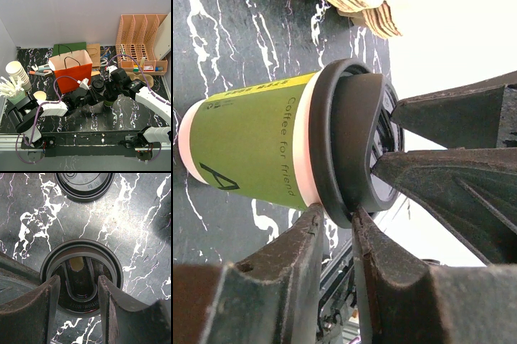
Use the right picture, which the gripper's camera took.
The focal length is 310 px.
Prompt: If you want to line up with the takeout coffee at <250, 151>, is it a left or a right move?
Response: left

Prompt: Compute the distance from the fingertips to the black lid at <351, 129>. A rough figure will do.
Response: 41 mm

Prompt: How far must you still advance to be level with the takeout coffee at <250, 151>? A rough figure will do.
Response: 23 mm

